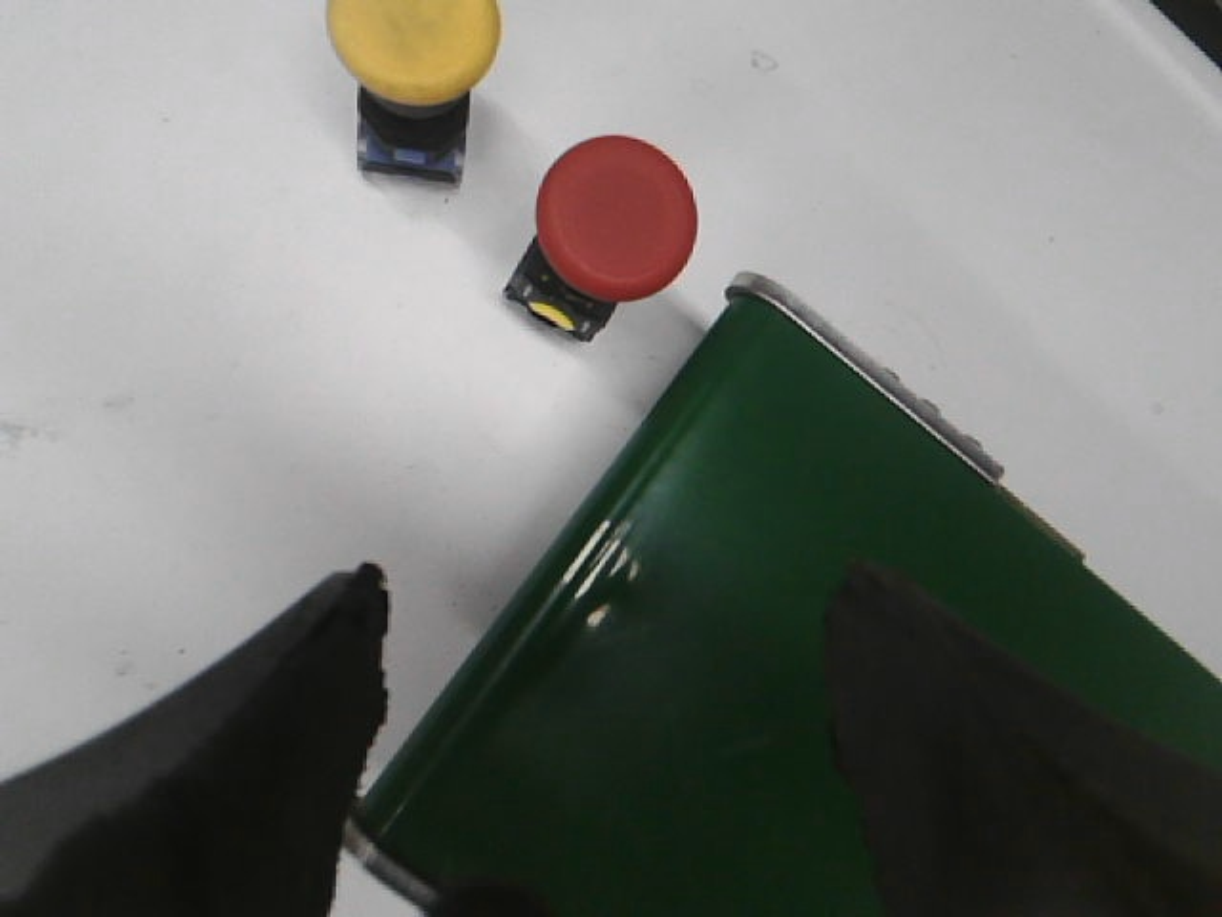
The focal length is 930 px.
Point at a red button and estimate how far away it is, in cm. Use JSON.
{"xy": [617, 205], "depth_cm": 21.7}
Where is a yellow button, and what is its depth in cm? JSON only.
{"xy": [417, 52], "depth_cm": 20.9}
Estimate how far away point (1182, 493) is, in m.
0.329
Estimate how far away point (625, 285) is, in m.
0.216
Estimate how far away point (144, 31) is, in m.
0.269
